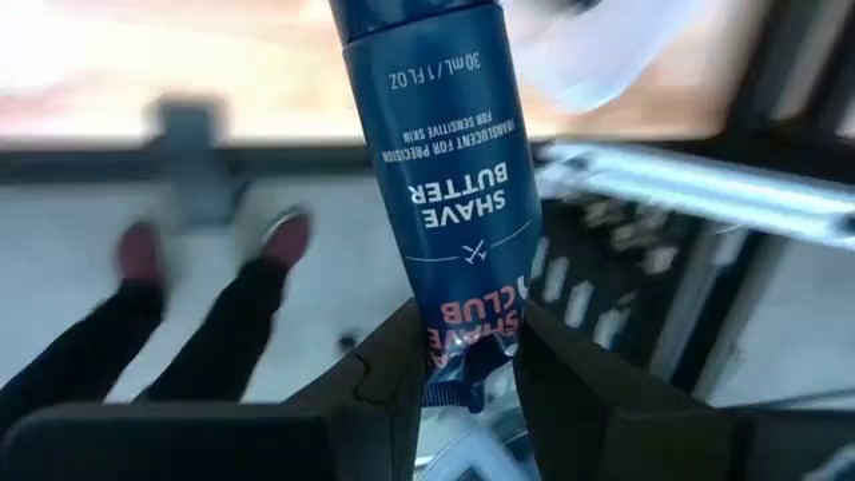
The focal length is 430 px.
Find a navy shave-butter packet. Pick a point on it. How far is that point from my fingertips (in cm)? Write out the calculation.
Where the fingertips would meet: at (469, 316), depth ≈ 10.9 cm
Navy shave-butter packet: at (441, 174), depth ≈ 7.7 cm
Ahead = object depth - fingertip depth = 7.7 - 10.9 = -3.2 cm
Right of the fingertips ≈ -0.8 cm
Down from the fingertips ≈ -3.1 cm
Straight-line distance = sqrt(ahead^2 + right^2 + down^2) = sqrt((-3.2)^2 + (-0.8)^2 + (-3.1)^2) = 4.5 cm
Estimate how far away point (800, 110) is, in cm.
25.1
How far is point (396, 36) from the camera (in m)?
0.070
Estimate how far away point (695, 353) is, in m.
0.347
